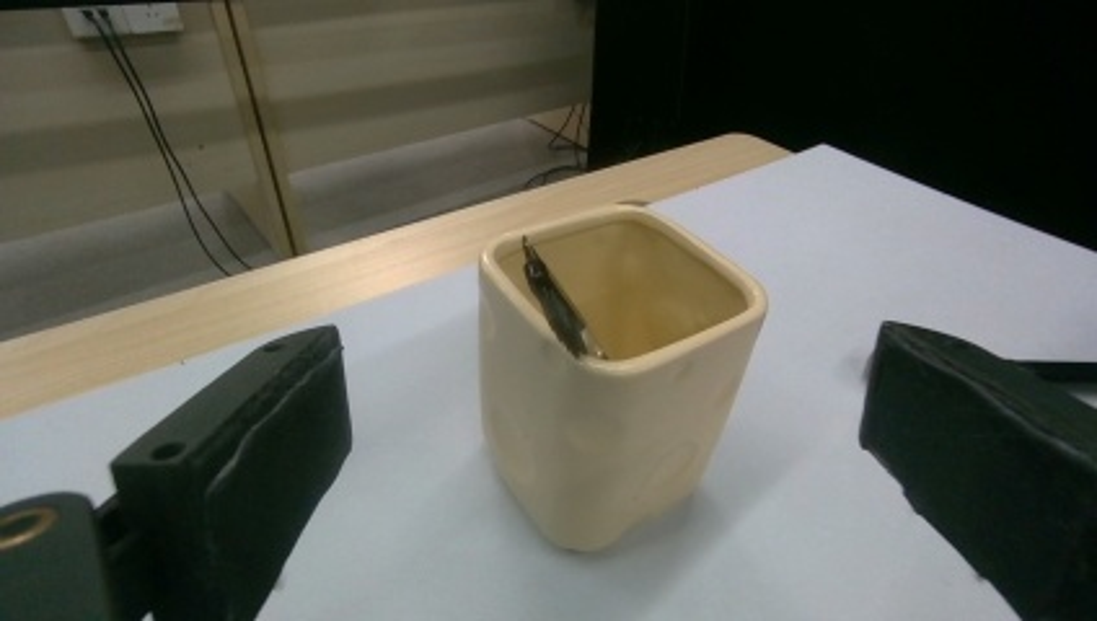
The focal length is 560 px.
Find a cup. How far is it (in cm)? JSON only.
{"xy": [622, 389], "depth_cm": 15.9}
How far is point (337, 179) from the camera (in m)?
1.605
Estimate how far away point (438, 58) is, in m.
1.430
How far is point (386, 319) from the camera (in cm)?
32.9
